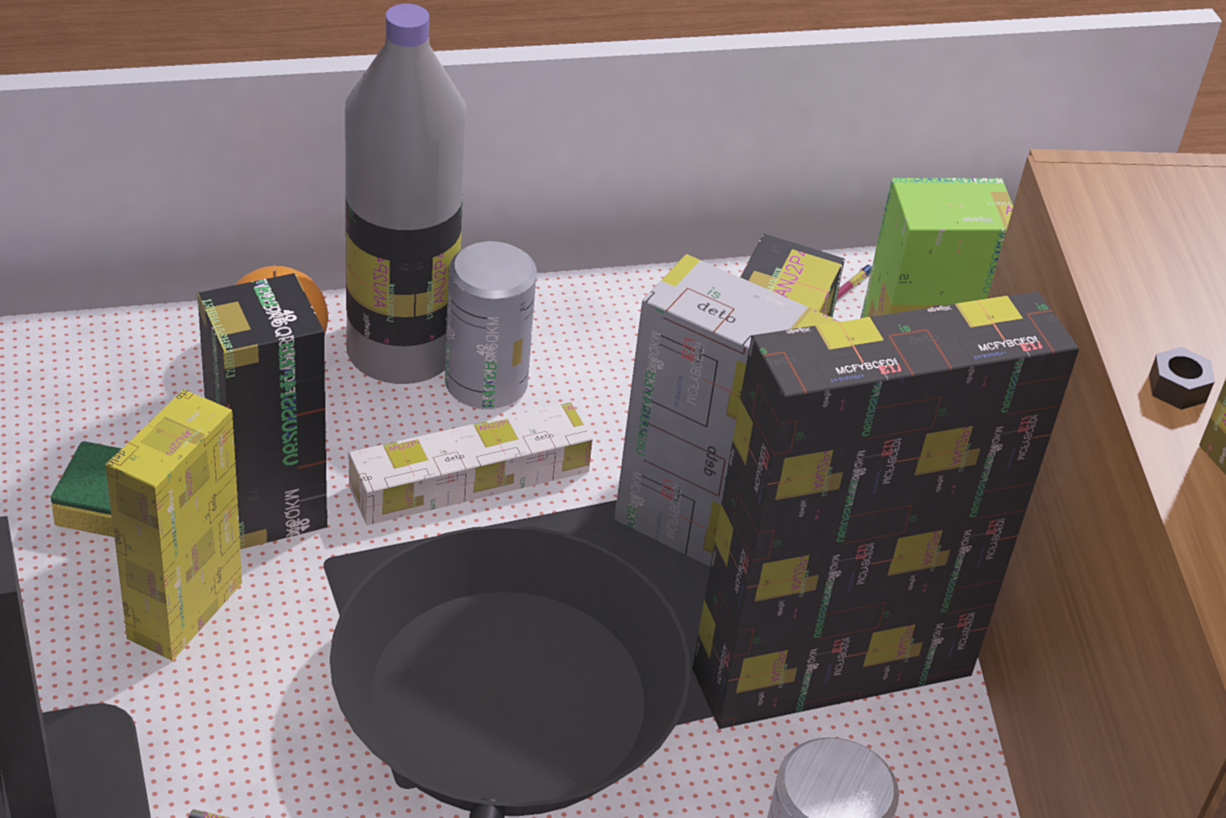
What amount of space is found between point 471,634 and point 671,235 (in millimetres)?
511

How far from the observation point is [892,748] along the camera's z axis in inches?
53.75

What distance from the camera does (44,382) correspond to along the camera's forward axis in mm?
1552

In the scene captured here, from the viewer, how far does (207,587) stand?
1372 millimetres

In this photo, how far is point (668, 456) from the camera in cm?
142.6

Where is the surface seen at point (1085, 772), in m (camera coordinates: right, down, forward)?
(0.285, 0.219, 1.209)

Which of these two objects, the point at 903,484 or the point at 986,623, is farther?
the point at 986,623

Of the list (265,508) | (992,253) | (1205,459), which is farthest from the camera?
(992,253)

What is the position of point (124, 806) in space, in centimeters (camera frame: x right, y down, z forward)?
(-30.8, 25.1, 126.7)

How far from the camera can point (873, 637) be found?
4.413 ft

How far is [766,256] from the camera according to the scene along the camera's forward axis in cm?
146.7

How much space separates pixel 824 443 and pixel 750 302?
194 millimetres

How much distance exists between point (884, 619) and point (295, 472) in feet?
1.387

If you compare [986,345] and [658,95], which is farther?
[658,95]

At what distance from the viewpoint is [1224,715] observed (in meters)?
1.011

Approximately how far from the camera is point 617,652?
1400 mm

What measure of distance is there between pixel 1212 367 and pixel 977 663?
344 mm
